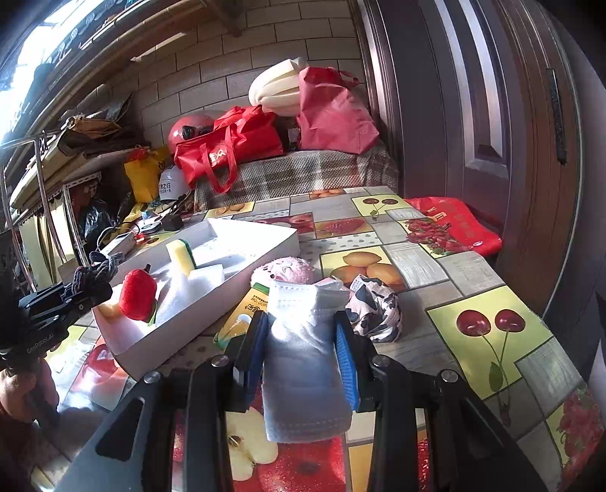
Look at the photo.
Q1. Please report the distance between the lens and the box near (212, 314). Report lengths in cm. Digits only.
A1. 24.6

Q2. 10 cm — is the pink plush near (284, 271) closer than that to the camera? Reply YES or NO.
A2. NO

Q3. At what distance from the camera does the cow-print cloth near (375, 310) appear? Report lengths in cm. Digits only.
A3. 19.8

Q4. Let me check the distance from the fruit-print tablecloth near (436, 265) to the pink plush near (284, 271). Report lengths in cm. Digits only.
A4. 20.2

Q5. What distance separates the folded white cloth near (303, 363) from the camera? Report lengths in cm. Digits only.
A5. 9.7

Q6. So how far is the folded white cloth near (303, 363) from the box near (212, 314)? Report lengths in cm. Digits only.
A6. 18.1

